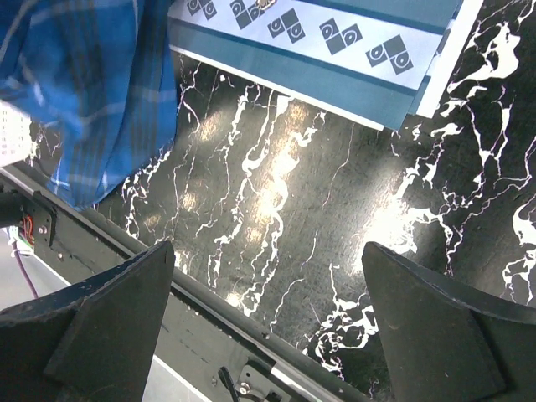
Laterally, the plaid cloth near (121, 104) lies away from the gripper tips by 6.9in to the left.
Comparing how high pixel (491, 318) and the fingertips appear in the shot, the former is lower.
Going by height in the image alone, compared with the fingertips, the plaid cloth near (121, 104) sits higher.
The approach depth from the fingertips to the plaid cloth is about 10.3in.
